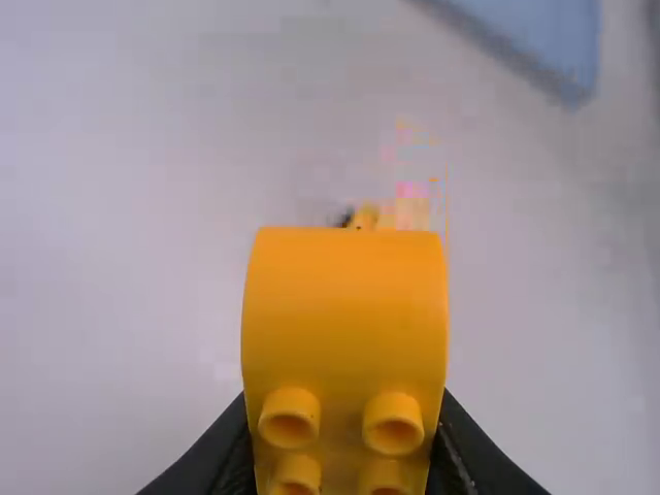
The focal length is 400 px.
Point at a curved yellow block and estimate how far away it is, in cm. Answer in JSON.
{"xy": [345, 321], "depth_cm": 6.6}
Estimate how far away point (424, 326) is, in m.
0.07
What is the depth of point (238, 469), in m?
0.06
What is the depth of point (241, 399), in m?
0.08
